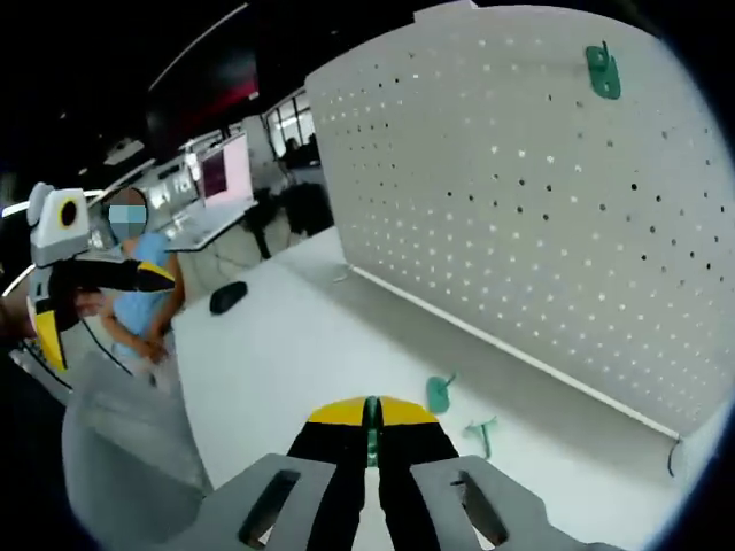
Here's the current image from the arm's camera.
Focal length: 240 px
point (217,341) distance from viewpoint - 36 cm.
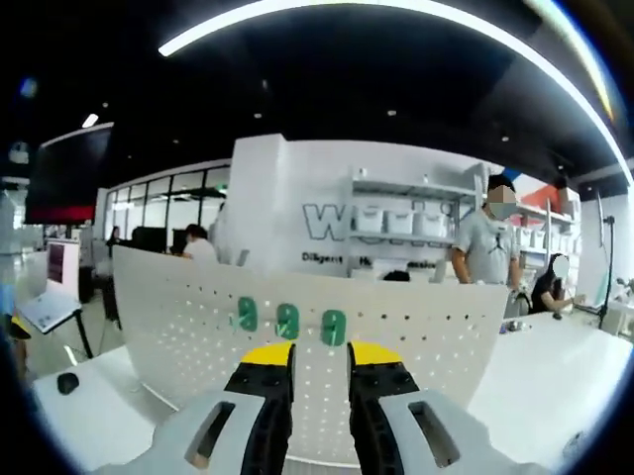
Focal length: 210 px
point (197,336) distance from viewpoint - 25 cm.
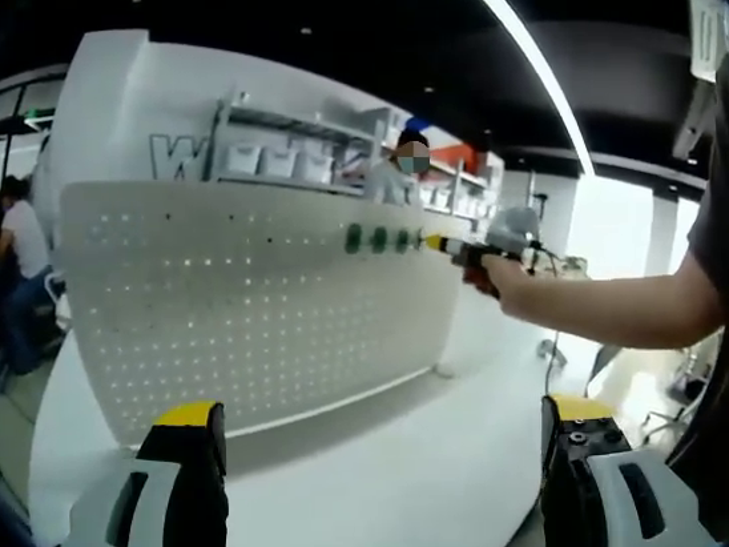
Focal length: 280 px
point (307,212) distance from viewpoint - 36 cm.
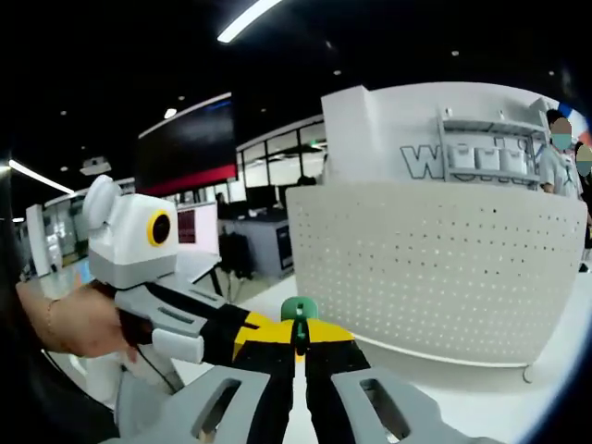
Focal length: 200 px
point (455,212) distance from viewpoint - 24 cm.
